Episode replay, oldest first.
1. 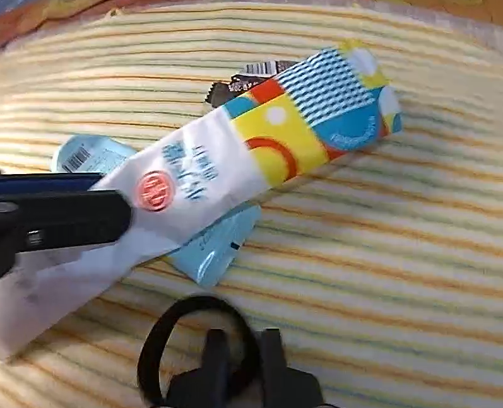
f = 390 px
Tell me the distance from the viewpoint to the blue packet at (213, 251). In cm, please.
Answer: about 14.2 centimetres
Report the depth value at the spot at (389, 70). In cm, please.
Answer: about 18.6 centimetres
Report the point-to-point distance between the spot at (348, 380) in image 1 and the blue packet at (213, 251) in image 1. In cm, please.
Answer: about 6.6 centimetres
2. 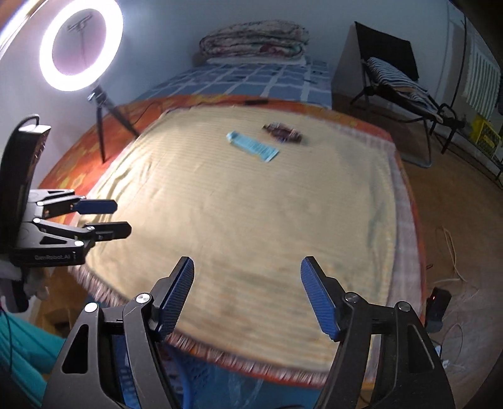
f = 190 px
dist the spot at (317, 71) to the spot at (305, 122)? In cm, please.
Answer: about 85.3 centimetres
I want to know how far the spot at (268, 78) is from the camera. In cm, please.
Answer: about 75.6 centimetres
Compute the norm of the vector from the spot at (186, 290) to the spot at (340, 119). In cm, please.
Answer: about 57.4 centimetres
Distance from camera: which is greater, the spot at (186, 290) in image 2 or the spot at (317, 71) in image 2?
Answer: the spot at (317, 71) in image 2
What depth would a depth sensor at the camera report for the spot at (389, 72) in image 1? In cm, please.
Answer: about 18.5 centimetres
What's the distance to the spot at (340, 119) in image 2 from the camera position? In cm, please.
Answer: about 47.4 centimetres
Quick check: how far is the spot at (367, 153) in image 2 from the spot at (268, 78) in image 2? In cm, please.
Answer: about 65.6 centimetres
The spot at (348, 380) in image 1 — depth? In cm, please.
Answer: about 11.1 centimetres
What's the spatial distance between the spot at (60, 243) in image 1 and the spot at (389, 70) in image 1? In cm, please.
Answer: about 17.2 centimetres
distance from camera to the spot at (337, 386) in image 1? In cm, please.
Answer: about 11.1 centimetres
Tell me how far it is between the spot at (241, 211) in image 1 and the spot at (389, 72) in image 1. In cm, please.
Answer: about 11.0 centimetres
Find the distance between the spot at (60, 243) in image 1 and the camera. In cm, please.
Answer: about 11.1 centimetres
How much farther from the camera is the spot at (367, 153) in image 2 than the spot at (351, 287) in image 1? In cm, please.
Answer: 22.1 centimetres
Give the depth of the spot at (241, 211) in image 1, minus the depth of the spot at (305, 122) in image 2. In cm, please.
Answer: -25.8 centimetres
